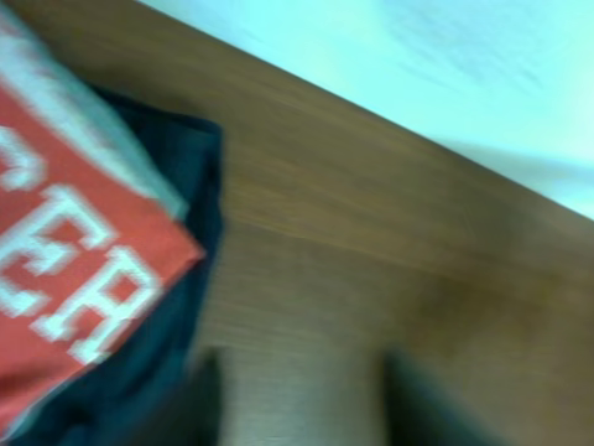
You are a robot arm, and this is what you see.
Give me the range from the camera to the spot at x=227, y=186. -> around 34.3 centimeters
Guess how far the spot at x=232, y=349 is from the lens. -> around 33.6 centimeters
how far between the spot at x=547, y=56 and the spot at x=342, y=237 -> around 22.4 centimeters
The spot at x=232, y=349 is how far from the spot at x=593, y=56? -> around 35.8 centimeters
